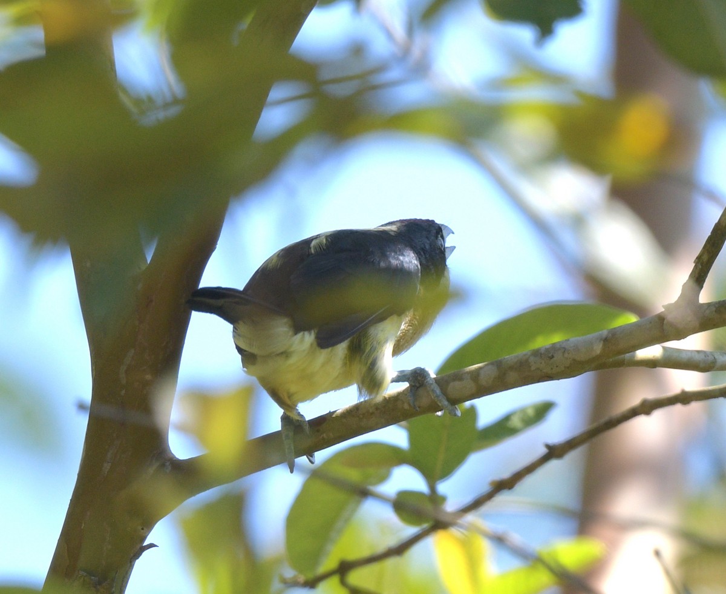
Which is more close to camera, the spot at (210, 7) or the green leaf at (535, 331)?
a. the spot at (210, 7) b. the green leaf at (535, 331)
a. the spot at (210, 7)
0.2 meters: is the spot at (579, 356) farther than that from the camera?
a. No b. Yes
b. Yes
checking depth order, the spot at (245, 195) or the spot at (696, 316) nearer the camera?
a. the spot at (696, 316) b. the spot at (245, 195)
b. the spot at (245, 195)
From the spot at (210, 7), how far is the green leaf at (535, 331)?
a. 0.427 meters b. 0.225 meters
b. 0.225 meters
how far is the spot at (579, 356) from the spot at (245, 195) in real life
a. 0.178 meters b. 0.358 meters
a. 0.178 meters
